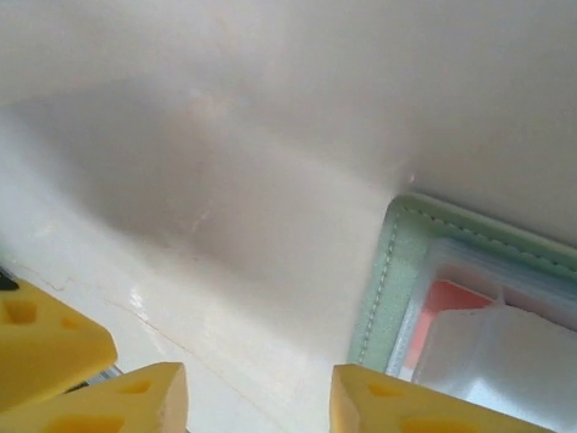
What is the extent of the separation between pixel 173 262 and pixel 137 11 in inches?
3.54

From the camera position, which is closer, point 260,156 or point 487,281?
point 487,281

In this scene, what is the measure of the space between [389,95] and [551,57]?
0.031 meters

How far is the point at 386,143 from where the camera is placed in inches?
4.42

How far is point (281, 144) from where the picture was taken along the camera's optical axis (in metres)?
0.130

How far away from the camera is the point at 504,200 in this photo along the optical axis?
0.336 feet

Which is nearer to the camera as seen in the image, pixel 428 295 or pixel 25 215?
pixel 428 295

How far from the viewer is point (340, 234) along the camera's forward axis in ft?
0.427

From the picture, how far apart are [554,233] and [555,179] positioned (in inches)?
0.45

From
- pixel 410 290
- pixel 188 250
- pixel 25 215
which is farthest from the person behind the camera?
pixel 25 215

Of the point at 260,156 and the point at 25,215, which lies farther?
the point at 25,215

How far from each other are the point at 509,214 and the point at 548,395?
1.50 inches

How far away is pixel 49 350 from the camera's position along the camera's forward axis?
14.2 centimetres

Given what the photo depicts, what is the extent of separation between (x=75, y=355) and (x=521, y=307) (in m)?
0.127

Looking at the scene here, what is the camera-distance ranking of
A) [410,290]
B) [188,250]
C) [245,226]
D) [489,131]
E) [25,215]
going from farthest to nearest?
[25,215], [188,250], [245,226], [410,290], [489,131]

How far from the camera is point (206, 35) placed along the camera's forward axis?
13.0 centimetres

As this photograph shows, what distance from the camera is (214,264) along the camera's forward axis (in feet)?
0.551

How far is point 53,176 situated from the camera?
8.45 inches

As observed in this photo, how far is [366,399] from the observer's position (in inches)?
3.03

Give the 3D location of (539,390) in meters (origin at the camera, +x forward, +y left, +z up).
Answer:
(0.103, -0.052, -0.036)

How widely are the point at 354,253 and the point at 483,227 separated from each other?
0.116 ft

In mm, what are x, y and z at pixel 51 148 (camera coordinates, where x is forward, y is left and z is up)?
(206, 105, 30)

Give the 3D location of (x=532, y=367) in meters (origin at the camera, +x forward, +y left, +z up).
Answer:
(0.102, -0.050, -0.031)
